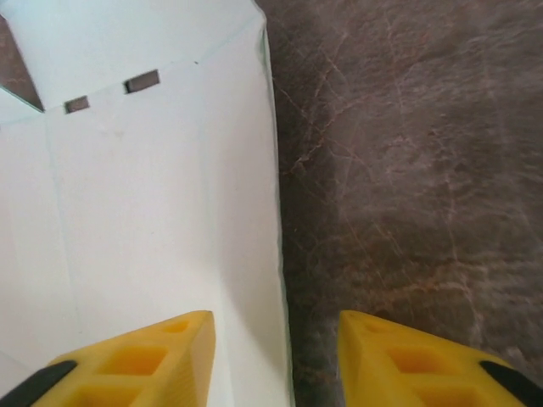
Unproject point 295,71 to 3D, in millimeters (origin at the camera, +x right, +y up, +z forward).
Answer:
(6, 36, 91)

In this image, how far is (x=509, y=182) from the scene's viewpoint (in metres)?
0.070

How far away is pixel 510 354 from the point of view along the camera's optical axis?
0.243 ft

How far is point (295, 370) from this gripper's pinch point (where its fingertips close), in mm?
23

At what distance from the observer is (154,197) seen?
0.420 feet

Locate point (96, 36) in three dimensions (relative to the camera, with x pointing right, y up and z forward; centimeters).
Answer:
(-7.3, 6.7, 13.3)

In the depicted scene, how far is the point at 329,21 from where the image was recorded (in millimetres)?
85

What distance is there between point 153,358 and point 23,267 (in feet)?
0.579

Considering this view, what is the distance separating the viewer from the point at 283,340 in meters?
0.106

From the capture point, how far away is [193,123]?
0.113 m

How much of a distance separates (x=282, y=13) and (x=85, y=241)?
134 mm

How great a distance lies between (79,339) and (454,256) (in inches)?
7.32

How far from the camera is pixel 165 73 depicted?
0.382 feet

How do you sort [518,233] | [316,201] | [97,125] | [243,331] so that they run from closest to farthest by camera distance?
1. [518,233]
2. [316,201]
3. [243,331]
4. [97,125]

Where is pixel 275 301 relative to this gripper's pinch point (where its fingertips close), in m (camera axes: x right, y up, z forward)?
(0.000, 0.003, 0.012)

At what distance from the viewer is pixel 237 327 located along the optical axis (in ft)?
0.377

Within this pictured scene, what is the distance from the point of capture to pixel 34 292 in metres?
0.194

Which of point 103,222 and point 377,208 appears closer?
point 377,208

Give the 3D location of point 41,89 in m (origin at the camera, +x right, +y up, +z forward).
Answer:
(-0.113, 0.054, 0.160)

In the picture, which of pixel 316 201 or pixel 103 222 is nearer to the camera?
pixel 316 201

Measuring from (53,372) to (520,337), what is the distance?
0.315ft

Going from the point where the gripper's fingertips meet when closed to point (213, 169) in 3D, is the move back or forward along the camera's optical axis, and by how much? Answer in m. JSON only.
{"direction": "forward", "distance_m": 0.018}

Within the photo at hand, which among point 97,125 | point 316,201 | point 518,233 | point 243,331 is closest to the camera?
point 518,233

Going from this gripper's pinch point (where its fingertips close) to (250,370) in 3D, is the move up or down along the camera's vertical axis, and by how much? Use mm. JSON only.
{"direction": "down", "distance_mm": 24}

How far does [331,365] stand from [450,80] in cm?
8.2

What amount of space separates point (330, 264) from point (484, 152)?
4.7 centimetres

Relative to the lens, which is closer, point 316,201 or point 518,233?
point 518,233
